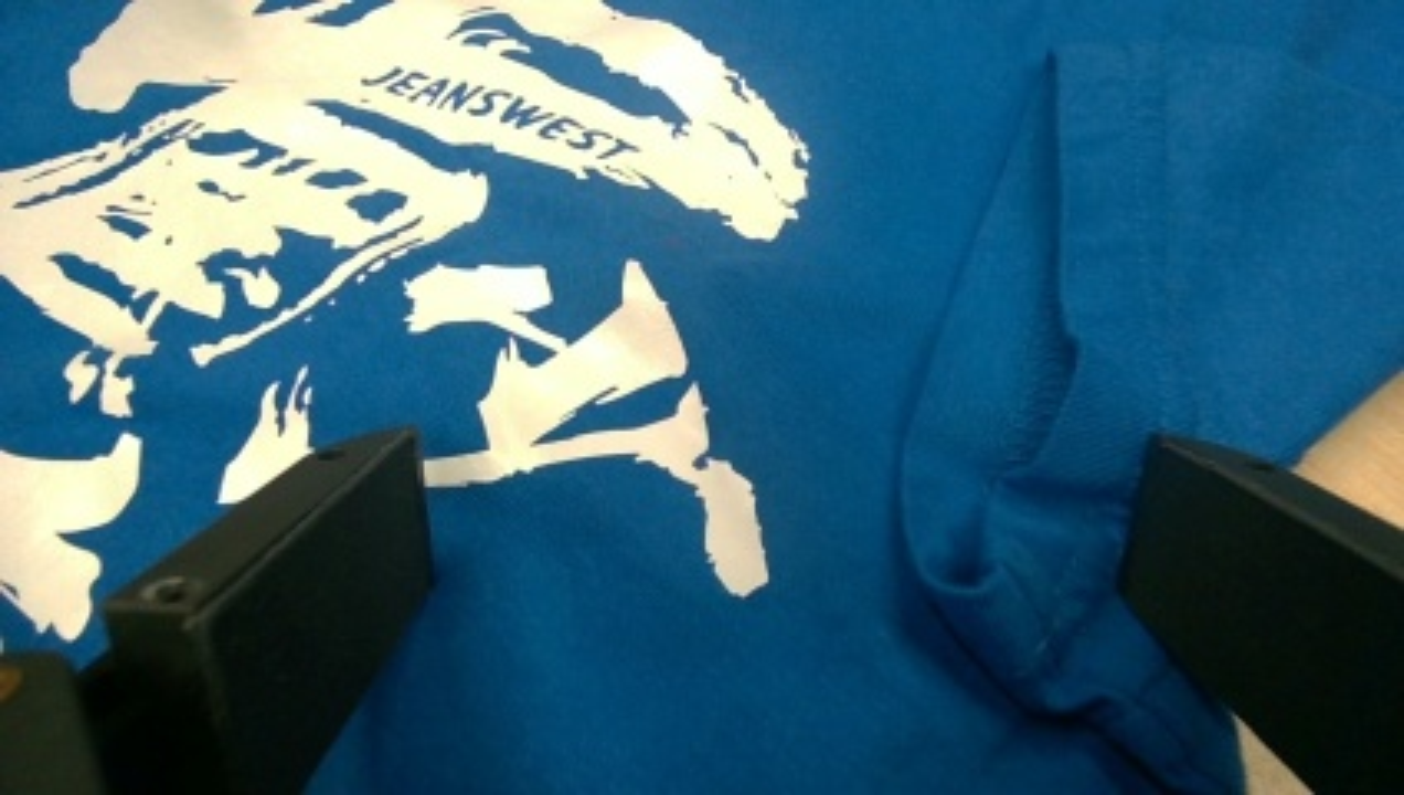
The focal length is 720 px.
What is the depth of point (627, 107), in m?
0.123
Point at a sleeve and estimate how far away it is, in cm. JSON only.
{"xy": [1061, 462], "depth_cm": 8.7}
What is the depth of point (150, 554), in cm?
8.5
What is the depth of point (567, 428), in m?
0.091
